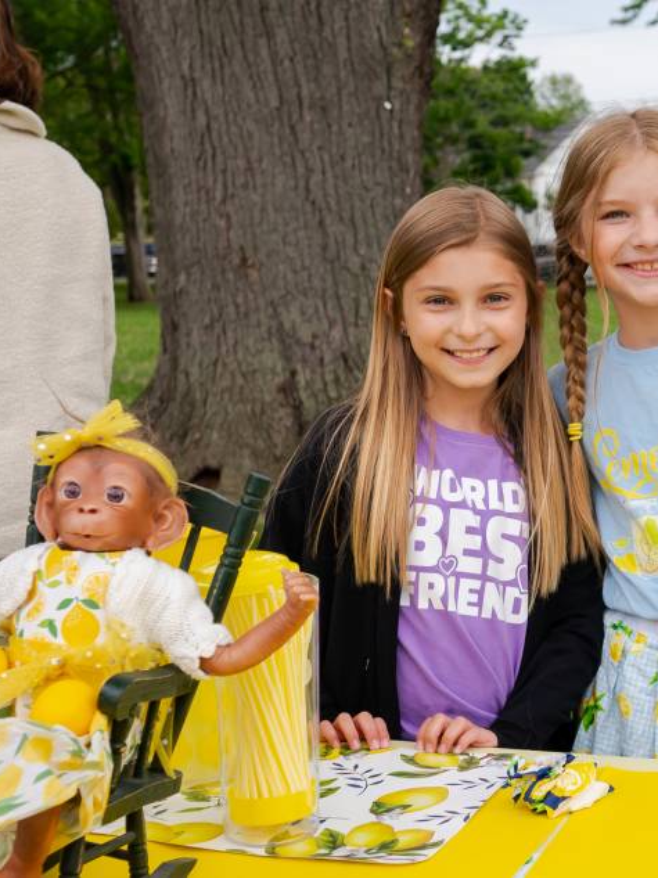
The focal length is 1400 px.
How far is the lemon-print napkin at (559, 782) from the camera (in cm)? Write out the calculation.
Edges: (510, 790), (610, 783)
Real span ≈ 12.1 cm
Span in the image = √((610 - 510)² + (790 - 783)²) = 100 px
Depth = focal length · real span / span in the image = 1400 · 12.1 / 100 = 169.4 cm
